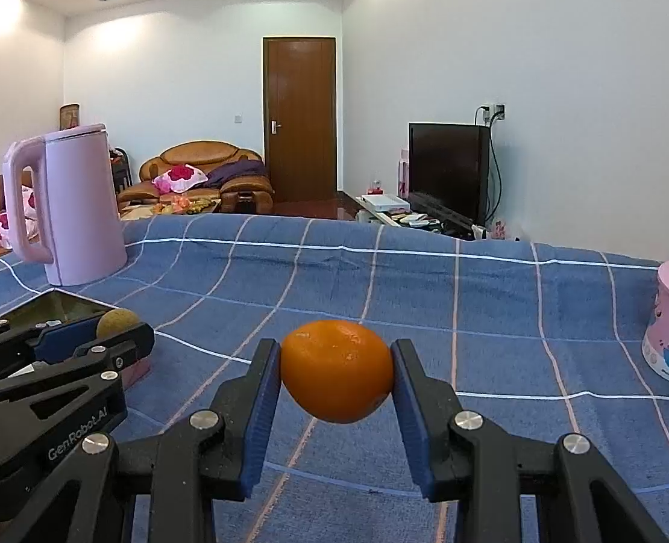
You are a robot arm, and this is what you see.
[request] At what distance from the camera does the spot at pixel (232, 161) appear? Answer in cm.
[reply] about 368.3 centimeters
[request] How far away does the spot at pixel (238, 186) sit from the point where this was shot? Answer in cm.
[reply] about 325.2 centimeters
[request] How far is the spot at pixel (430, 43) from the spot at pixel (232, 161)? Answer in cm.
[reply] about 244.1 centimeters
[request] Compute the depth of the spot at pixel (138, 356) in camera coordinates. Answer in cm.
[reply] about 17.0 centimeters
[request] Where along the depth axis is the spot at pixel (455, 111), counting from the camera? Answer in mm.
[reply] about 1829 millimeters
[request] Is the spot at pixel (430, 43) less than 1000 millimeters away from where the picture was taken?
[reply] no
